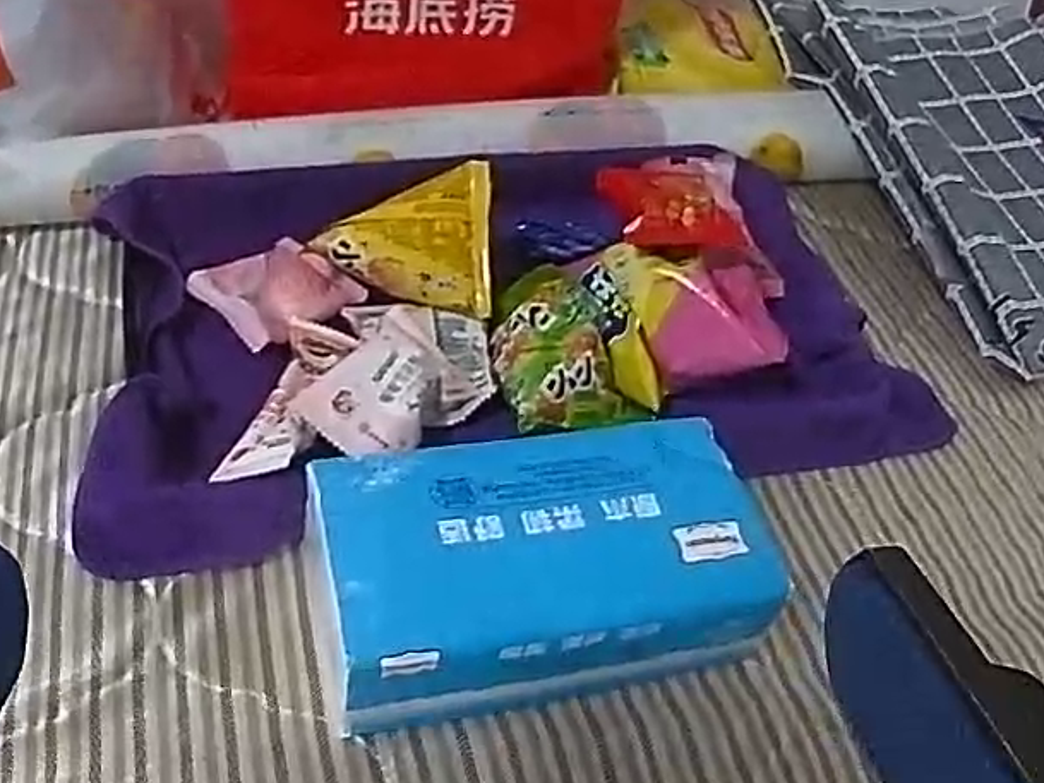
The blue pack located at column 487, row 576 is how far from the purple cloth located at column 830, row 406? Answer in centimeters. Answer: about 19.3 cm
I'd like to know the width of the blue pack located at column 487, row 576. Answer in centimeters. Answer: about 9.2 cm
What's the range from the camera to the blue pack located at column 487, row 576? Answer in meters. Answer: about 0.328 m
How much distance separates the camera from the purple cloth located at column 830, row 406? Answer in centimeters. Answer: about 43.4 cm
